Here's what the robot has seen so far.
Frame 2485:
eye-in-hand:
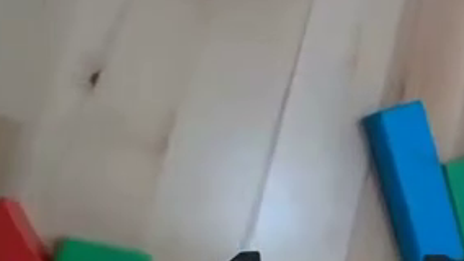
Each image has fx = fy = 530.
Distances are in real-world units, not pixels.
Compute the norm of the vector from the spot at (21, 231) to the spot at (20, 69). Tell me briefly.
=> Around 2.6 inches, point to point.
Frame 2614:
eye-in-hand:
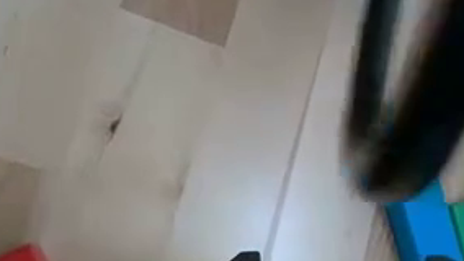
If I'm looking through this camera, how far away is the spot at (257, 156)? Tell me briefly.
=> Around 9.1 inches.
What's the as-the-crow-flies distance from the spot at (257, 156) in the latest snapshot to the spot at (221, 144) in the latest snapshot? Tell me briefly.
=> Looks like 0.6 inches.
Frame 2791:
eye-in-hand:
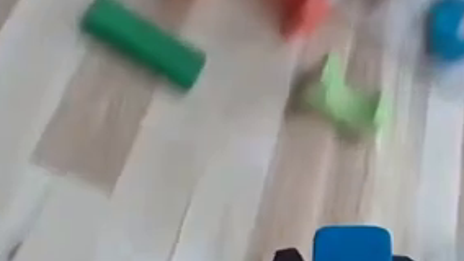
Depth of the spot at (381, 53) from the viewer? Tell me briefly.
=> Approximately 17.9 inches.
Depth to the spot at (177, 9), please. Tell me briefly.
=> About 14.9 inches.
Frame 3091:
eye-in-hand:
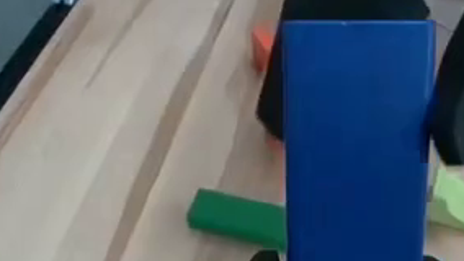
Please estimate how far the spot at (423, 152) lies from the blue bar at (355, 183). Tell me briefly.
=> approx 0.5 inches
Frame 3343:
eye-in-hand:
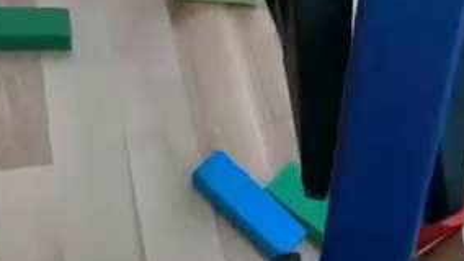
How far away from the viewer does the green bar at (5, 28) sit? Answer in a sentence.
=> It's 14.1 inches away.
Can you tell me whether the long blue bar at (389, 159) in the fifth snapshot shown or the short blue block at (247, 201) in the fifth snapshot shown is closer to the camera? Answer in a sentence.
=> The long blue bar is nearer.
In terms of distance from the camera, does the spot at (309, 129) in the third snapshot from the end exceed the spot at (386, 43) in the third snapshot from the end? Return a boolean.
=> false
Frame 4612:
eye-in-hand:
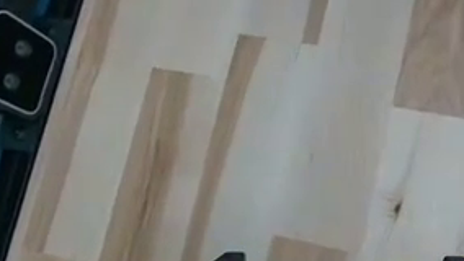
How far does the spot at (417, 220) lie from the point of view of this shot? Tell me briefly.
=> 9.3 inches or so.
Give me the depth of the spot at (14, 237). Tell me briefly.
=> Estimated at 11.7 inches.
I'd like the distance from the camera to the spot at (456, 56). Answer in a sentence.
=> That's 9.9 inches.
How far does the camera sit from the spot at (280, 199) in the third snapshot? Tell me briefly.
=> 13.7 inches from the camera.
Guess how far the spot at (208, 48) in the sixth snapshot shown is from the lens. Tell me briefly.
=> Maybe 11.5 inches.
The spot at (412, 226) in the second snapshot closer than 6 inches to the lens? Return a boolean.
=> false
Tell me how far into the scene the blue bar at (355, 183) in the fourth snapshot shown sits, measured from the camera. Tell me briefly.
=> Roughly 3.5 inches.
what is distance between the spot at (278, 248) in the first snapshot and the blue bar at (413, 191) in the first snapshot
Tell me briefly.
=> Looks like 2.5 inches.
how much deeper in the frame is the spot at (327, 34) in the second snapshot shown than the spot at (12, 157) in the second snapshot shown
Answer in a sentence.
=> I'd say 1.7 inches.
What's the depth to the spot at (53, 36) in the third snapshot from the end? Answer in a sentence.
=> Its depth is about 19.4 inches.
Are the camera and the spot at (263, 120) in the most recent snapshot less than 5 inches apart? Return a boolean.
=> false
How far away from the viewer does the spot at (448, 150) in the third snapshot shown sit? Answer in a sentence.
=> It's about 17.5 inches away.
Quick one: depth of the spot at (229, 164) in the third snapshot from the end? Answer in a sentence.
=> The spot at (229, 164) in the third snapshot from the end sits about 15.0 inches away.
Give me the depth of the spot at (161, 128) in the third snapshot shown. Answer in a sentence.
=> It's about 13.2 inches away.
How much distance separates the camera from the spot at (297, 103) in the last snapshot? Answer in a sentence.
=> Its depth is about 10.6 inches.
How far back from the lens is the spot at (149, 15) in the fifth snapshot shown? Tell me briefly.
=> Roughly 15.8 inches from the viewpoint.
